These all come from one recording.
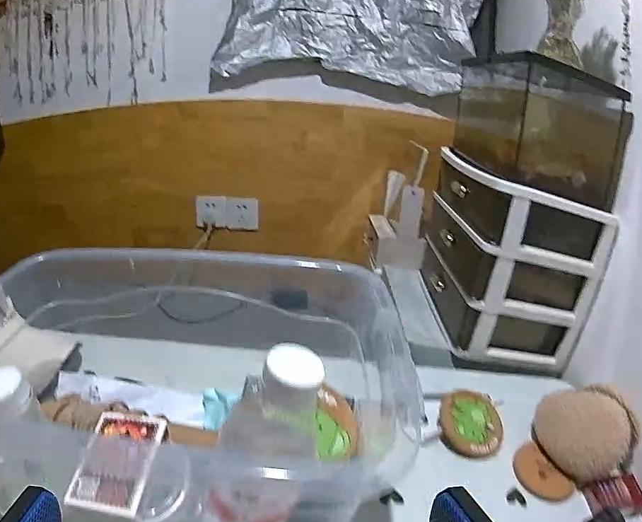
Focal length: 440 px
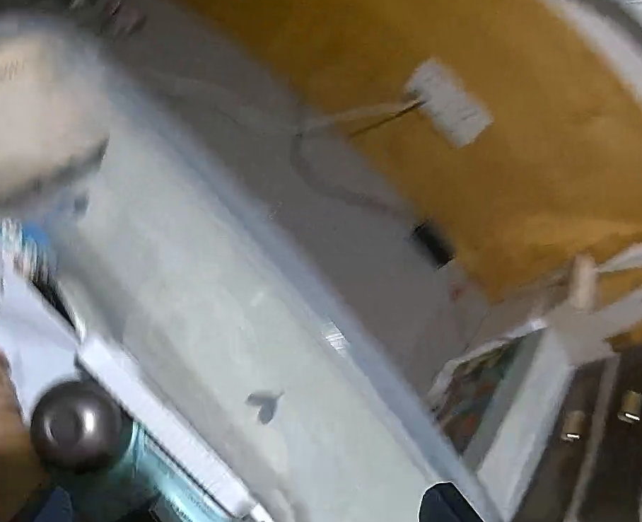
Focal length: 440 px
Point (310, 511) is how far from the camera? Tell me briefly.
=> It's 295 mm away.
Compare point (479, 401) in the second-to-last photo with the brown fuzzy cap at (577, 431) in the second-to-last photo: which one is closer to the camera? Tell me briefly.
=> I'd say the brown fuzzy cap at (577, 431) in the second-to-last photo.
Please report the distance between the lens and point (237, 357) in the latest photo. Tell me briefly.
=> It's about 336 mm away.
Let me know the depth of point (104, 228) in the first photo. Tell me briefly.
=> It's roughly 1154 mm from the lens.
